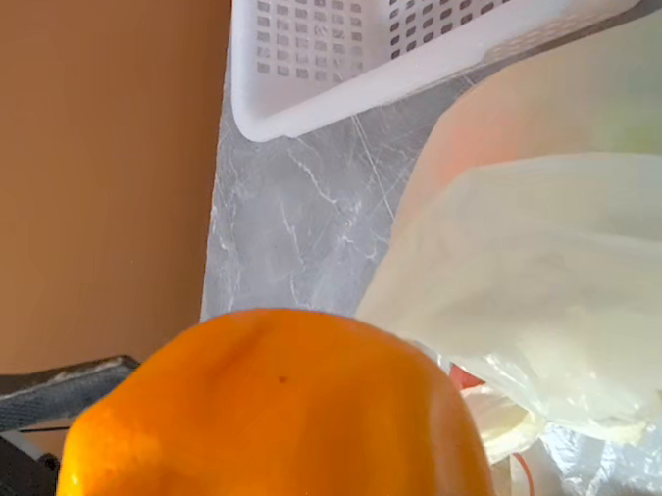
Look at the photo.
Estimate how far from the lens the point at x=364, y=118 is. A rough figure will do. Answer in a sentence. The depth is 49 centimeters.
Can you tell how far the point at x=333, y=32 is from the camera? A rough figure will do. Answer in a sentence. The depth is 45 centimeters.
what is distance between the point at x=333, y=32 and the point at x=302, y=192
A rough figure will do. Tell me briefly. 14 centimeters or so.
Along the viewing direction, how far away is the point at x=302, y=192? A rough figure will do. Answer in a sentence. The point at x=302, y=192 sits about 55 centimeters away.
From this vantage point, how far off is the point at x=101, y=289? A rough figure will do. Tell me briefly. Maybe 67 centimeters.
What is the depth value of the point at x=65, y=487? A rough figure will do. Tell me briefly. 9 centimeters or so.
